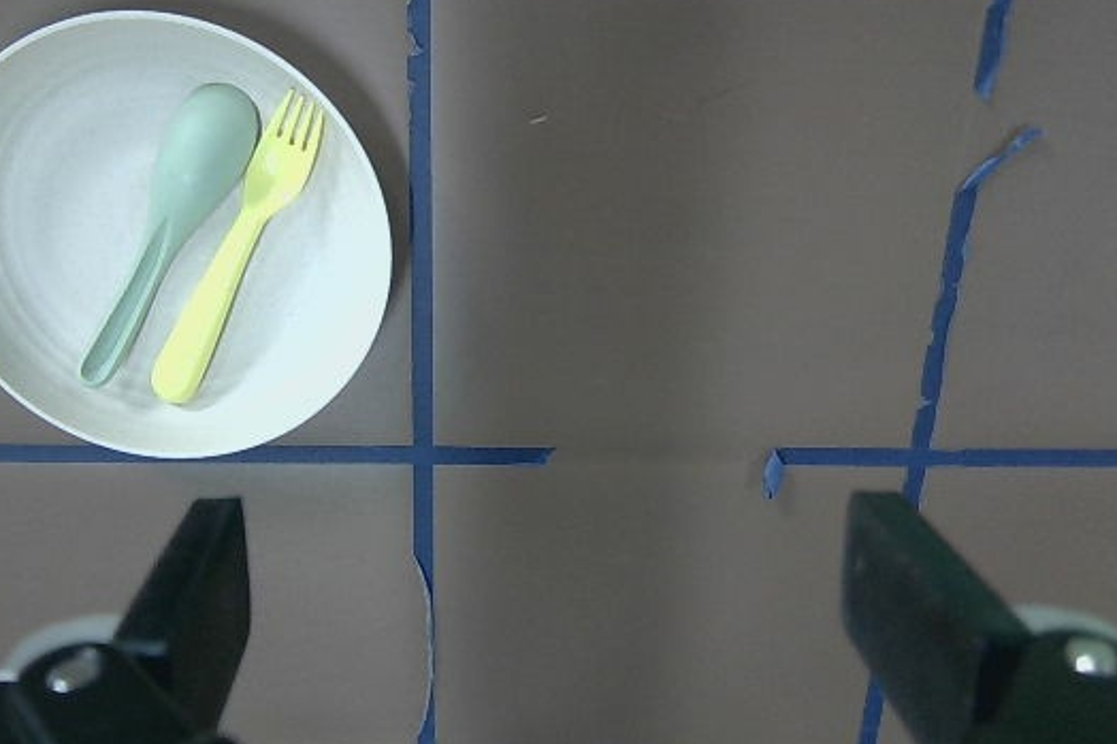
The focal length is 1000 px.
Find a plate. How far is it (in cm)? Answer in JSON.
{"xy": [28, 235], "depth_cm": 44.1}
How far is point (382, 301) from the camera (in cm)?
43.1
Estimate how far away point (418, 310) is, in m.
0.458
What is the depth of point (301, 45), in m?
0.419
